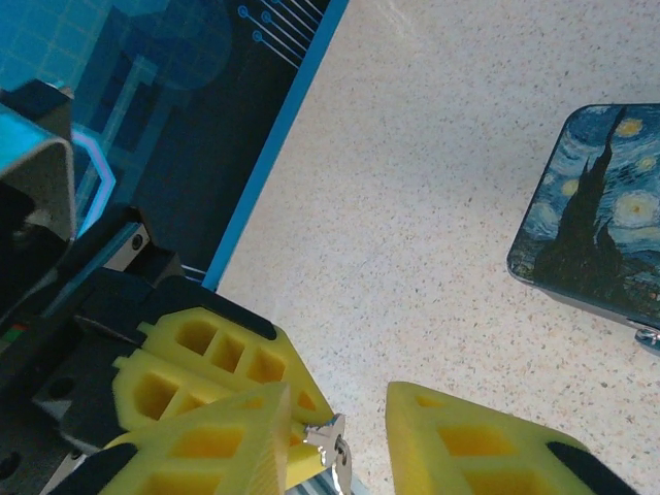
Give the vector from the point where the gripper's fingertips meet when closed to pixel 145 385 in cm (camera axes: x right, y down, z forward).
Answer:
(-5.1, 0.1, 1.5)

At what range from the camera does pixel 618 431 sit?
0.871ft

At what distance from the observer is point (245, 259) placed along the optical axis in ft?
2.194

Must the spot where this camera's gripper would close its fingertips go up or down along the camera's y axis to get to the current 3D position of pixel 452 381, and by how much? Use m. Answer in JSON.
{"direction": "down", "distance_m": 0.080}

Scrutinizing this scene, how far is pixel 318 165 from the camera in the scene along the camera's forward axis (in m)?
0.606

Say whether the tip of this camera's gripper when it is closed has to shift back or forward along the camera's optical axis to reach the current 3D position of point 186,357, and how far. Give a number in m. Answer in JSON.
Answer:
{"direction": "forward", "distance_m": 0.021}

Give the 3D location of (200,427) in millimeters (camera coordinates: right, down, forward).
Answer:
(-23, 32, 72)

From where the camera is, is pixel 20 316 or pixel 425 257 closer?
pixel 20 316

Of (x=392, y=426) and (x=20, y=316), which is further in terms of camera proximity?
(x=20, y=316)

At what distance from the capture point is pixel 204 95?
681 millimetres

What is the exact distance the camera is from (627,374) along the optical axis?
0.271 meters

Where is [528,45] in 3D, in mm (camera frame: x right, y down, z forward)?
(201, -210, 409)

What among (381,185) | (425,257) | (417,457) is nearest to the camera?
(417,457)

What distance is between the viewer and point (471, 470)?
59mm

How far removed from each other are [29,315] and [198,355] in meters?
0.053

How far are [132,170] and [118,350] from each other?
24.32 inches

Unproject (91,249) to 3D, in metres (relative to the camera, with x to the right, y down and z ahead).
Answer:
(-0.081, -0.001, 0.136)

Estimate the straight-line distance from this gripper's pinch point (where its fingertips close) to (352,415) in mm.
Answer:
354

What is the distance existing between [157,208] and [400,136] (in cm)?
43.2

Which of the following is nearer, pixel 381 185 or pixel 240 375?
pixel 240 375

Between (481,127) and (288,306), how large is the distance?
325 millimetres

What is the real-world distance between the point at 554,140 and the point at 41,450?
40.5cm

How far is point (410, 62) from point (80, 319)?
1.727 feet

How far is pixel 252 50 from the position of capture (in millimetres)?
706

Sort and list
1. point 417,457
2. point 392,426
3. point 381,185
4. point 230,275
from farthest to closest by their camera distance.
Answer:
point 230,275, point 381,185, point 392,426, point 417,457

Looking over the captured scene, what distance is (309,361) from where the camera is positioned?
490 mm

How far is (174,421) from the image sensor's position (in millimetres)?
72
